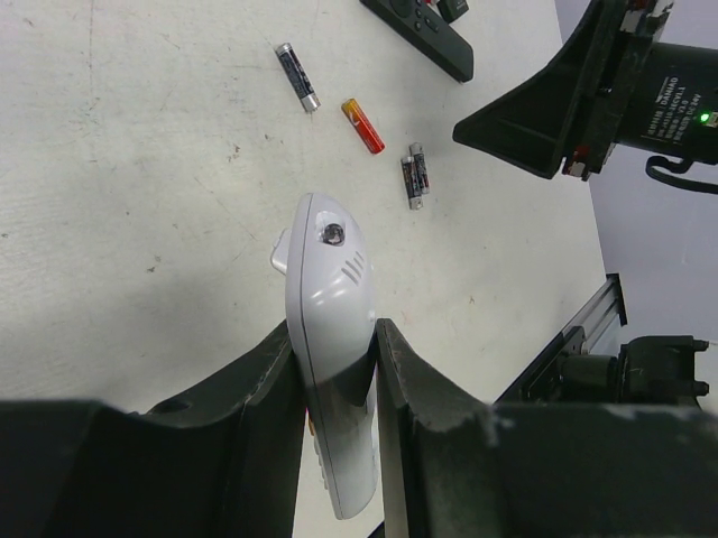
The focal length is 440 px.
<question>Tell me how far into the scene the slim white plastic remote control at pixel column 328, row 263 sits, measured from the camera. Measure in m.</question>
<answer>About 0.10 meters</answer>
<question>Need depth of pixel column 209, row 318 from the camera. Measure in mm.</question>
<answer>About 231 millimeters</answer>
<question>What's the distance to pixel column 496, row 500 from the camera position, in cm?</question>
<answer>About 3 centimeters</answer>
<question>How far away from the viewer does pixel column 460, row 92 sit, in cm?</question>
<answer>About 43 centimeters</answer>
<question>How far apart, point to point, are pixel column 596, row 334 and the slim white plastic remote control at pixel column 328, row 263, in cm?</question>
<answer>About 68 centimeters</answer>
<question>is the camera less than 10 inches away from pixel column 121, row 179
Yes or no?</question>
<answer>Yes</answer>
